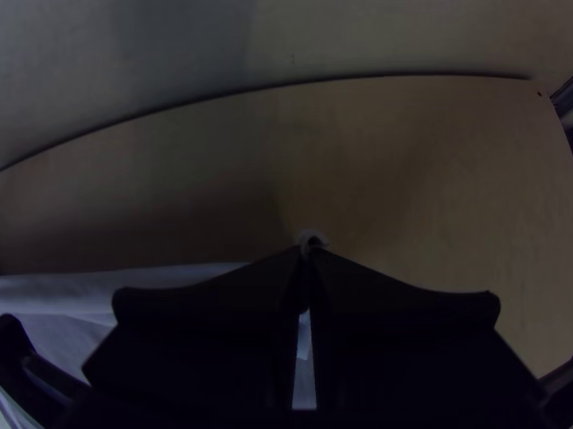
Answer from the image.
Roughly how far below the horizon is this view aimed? Approximately 80 degrees
